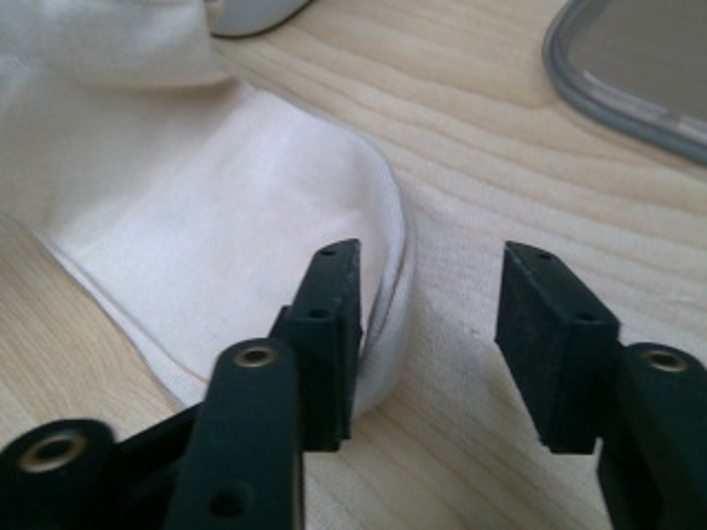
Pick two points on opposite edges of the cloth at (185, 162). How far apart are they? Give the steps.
Actual span ≈ 7.8 cm
Edges: (84, 284), (250, 86)
Span in pixels = √((250 - 84)² + (284 - 86)²) = 258 px
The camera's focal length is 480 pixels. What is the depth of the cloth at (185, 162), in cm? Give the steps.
Depth = focal length × actual span / span in pixels = 480 × 7.8 / 258 = 14.5 cm
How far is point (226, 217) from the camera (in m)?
0.135
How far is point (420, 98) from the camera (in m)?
0.167
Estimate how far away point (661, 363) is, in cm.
6.3
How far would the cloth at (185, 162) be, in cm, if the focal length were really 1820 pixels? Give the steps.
Depth = focal length × actual span / span in pixels = 1820 × 7.8 / 258 = 55.0 cm
